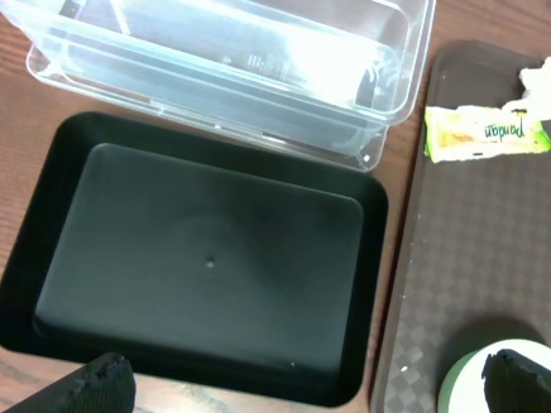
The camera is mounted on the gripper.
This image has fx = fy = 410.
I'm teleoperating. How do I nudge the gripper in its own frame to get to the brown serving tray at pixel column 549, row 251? 23.2 cm right; 12.0 cm down; 27.1 cm forward
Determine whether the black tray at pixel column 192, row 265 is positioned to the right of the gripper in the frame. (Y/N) N
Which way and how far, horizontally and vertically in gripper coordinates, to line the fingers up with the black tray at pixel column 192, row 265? 9.5 cm left; 10.7 cm down
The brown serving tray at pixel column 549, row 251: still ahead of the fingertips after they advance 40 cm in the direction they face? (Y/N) N
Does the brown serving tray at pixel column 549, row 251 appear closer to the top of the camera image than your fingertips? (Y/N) Y
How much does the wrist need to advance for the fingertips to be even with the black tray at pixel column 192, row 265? 22.3 cm
